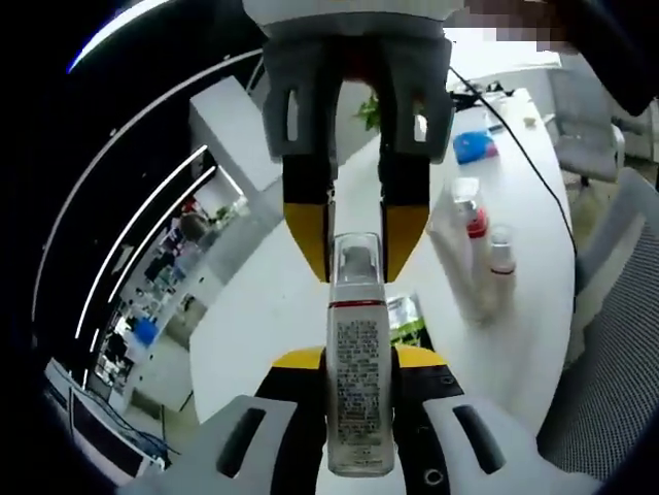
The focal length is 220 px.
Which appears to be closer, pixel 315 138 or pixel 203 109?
pixel 315 138

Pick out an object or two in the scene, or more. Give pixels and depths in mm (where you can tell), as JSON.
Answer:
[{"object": "black cable", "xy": [538, 174]}, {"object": "transparent cap", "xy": [358, 259]}, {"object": "white counter", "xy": [268, 310], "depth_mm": 557}]

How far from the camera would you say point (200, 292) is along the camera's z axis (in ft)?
5.890

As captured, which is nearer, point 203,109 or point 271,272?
point 271,272

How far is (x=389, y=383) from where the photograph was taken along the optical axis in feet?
0.246

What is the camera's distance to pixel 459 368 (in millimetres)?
213

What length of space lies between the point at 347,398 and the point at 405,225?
0.260 feet

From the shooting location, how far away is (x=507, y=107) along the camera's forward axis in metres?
0.656

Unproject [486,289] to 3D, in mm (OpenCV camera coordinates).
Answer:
(141, 37, 195)

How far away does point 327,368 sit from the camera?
0.083 m

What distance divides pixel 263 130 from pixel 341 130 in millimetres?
990

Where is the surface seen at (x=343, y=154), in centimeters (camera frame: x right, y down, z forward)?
(-10.5, -133.5, 273.5)

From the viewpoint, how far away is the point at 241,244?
1.099 metres

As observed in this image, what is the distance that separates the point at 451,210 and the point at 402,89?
0.111 metres

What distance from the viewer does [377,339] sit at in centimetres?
8.4

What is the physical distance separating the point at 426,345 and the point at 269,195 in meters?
1.853

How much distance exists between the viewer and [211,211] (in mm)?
4380

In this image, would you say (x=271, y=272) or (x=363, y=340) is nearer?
(x=363, y=340)
